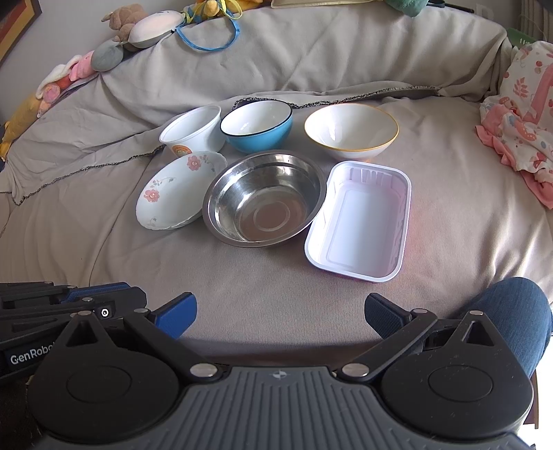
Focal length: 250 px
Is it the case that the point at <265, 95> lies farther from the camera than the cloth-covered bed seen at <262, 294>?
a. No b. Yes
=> b
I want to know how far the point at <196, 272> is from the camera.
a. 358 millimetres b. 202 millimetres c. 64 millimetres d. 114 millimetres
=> a
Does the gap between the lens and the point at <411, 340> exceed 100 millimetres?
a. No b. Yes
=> a
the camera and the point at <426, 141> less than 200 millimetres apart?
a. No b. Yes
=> a
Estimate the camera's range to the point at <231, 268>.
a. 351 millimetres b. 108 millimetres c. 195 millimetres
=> a
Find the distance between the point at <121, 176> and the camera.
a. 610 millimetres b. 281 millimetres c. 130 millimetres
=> a
